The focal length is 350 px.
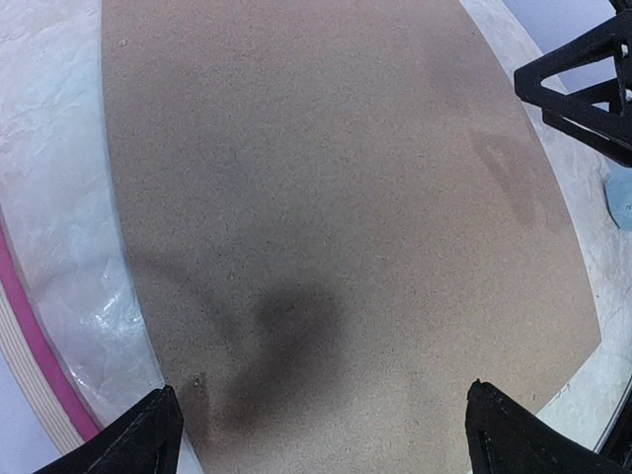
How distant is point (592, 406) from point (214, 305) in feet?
1.03

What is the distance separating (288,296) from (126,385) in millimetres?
83

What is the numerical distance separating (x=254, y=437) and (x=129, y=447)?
0.266 feet

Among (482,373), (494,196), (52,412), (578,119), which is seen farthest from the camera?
(494,196)

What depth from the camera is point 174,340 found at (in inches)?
5.26

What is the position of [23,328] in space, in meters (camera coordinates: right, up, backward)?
(-0.123, -0.038, -0.107)

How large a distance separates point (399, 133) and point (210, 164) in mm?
108

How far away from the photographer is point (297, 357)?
0.486 ft

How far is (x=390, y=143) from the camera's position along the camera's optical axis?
0.19 metres

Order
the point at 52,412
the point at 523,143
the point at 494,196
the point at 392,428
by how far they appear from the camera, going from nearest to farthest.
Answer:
the point at 52,412
the point at 392,428
the point at 494,196
the point at 523,143

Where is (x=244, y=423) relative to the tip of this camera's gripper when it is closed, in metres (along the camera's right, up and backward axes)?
(-0.033, -0.030, -0.040)

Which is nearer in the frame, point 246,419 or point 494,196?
point 246,419

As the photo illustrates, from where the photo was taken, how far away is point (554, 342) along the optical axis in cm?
20.4

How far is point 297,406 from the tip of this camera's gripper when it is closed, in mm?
56

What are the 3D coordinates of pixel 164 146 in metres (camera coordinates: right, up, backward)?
(-0.072, 0.043, -0.151)

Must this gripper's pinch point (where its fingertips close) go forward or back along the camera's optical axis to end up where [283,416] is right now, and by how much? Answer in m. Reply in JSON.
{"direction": "forward", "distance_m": 0.046}

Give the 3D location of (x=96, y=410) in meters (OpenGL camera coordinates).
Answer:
(-0.095, -0.074, -0.116)

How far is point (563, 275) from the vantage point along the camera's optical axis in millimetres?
221

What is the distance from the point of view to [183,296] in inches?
5.47

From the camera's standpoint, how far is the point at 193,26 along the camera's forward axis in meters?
0.17

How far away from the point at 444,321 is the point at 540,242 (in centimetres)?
11.1

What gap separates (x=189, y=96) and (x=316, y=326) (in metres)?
0.13

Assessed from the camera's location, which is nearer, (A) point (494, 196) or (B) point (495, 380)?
(B) point (495, 380)

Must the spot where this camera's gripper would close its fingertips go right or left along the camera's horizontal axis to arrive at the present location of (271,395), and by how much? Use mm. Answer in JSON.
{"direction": "left", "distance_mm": 21}

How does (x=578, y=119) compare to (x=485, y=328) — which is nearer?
(x=578, y=119)

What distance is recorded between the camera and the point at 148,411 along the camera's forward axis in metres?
0.08

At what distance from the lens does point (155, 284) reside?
0.14 m
